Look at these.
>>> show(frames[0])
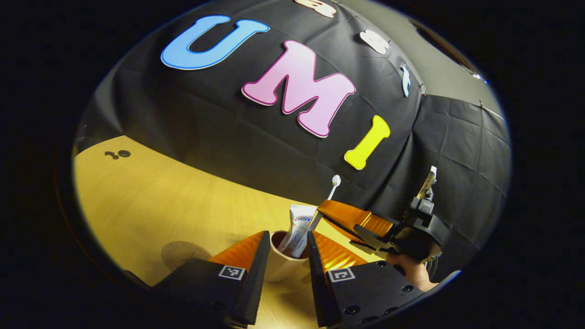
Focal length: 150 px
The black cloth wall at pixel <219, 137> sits 0.421m from the camera.
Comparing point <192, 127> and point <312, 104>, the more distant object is point <312, 104>.
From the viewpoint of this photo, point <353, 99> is 0.503m away.
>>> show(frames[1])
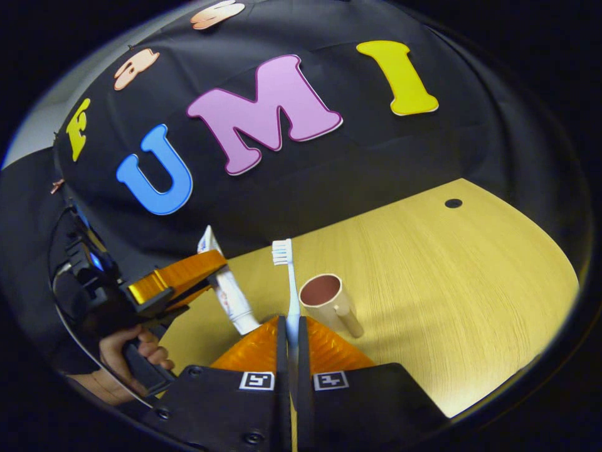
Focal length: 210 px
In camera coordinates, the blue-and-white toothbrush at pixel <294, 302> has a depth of 0.143m.
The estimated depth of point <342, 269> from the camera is 0.461m.
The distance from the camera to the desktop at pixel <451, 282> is 0.272m.
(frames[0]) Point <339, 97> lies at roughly 0.480m from the camera.
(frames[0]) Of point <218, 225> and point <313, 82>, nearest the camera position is point <218, 225>.
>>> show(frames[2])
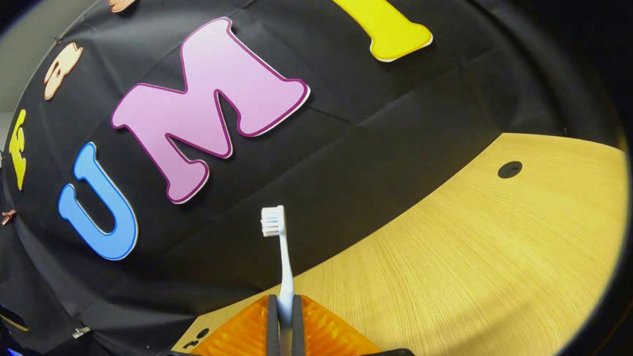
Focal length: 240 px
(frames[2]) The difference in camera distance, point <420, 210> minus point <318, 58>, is 0.059m.
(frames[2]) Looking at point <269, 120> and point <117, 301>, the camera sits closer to point <269, 120>.
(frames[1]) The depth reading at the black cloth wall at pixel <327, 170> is 0.544m.
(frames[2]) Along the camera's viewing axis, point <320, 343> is 0.078m out.
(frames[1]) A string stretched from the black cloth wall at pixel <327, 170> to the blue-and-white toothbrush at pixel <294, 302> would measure 0.476m.
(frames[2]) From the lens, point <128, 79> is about 0.353m away.
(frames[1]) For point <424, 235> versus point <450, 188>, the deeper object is point <450, 188>.
